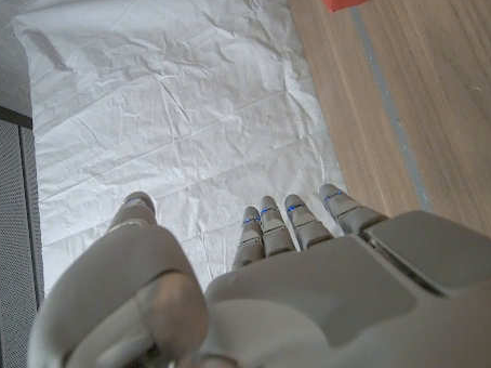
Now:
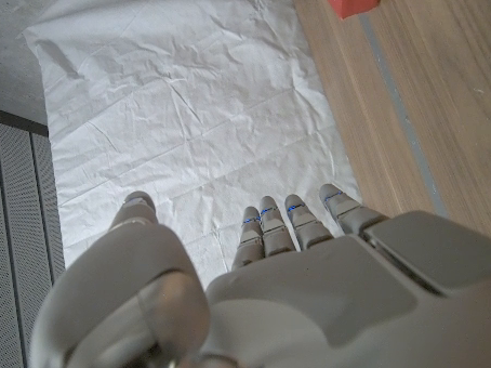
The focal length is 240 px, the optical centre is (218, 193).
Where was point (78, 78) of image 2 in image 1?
[66, 70]
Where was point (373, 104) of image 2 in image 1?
[364, 106]
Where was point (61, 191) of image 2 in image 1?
[42, 186]
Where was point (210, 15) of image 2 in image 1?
[203, 12]
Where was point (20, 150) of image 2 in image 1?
[7, 144]
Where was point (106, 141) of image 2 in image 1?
[91, 136]
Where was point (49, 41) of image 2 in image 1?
[38, 31]
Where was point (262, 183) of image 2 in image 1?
[250, 186]
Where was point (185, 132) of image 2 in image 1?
[173, 131]
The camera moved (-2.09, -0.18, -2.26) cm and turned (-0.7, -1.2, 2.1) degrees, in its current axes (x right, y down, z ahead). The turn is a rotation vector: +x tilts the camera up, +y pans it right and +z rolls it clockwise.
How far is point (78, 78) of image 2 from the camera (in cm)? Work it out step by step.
Match in image 1: (66, 70)
Lens distortion: small, but non-square pixels can throw off triangulation
Depth by eye ≈ 81.1 cm
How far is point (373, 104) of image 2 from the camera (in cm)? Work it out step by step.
Match in image 1: (364, 106)
Lens distortion: small, but non-square pixels can throw off triangulation
Depth by eye ≈ 33.4 cm
